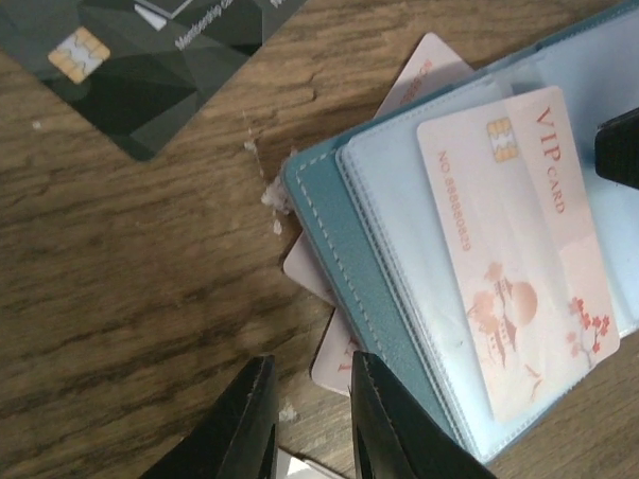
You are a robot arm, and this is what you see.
Question: From which side of the photo should a sideways-moving cover start so that the white VIP card near x=501, y=160 stays visible longer than the dark VIP card near x=135, y=47, left or right?
Answer: Left

Question: Which way in the image would the dark VIP card near x=135, y=47 need to slide to cover the white VIP card near x=501, y=160, left or right?
Answer: Right

Question: Were the photo printed and hung upside down on a wall, which of the dark VIP card near x=135, y=47 or the white VIP card near x=501, y=160 would be seen nearer the ceiling?
Answer: The white VIP card

